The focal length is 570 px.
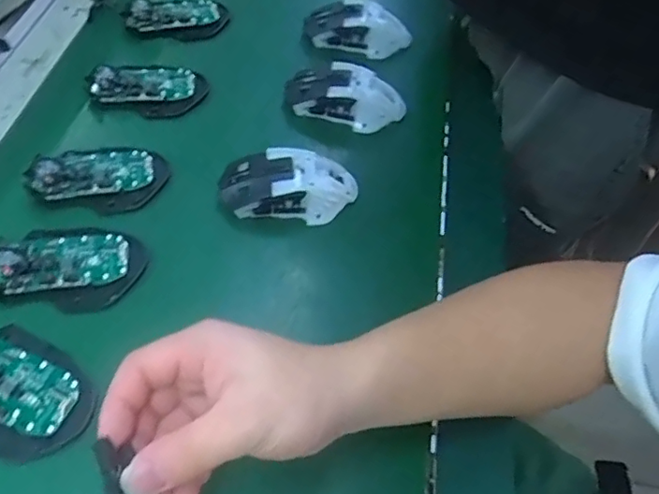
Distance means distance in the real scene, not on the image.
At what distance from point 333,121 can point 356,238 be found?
13.2 cm

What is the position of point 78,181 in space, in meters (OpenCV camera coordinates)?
(-0.213, -0.055, 0.469)

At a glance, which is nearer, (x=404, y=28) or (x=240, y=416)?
(x=240, y=416)

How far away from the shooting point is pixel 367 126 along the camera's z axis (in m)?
0.549

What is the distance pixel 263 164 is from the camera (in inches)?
18.56

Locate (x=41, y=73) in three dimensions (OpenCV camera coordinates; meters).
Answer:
(-0.286, -0.173, 0.546)

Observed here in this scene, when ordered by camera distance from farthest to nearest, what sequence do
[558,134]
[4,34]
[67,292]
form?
[4,34] → [558,134] → [67,292]

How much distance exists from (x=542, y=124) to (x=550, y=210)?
0.096 m

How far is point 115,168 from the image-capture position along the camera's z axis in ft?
1.581

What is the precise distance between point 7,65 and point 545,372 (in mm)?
565

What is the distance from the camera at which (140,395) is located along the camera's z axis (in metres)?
0.282

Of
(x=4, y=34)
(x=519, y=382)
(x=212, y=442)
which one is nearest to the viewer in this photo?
(x=212, y=442)

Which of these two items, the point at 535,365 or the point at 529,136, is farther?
the point at 529,136

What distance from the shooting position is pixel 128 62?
0.573 metres

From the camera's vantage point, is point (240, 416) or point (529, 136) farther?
point (529, 136)

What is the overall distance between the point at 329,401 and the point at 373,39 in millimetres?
443

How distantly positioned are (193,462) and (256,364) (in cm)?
5.4

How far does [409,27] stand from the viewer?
0.643 m

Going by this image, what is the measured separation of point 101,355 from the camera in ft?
1.286

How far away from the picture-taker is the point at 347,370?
302 mm

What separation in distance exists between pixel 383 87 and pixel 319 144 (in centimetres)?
8.2

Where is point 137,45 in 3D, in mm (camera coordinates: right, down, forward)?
(-203, -213, 587)

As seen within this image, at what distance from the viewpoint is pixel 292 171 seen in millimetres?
467
